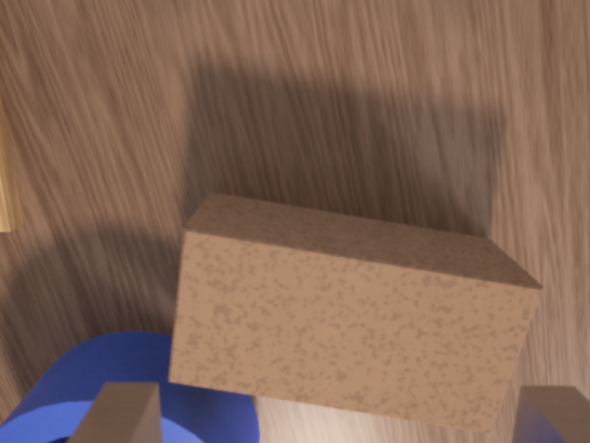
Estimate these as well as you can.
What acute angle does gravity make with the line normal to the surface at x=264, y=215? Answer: approximately 90°
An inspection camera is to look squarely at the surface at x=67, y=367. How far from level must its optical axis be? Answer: approximately 0°
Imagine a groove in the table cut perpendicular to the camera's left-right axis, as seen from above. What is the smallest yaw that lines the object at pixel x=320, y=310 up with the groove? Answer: approximately 83°
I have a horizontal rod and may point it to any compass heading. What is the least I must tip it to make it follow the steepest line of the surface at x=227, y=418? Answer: approximately 90°
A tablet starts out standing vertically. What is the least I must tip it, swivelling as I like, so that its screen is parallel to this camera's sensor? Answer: approximately 74°
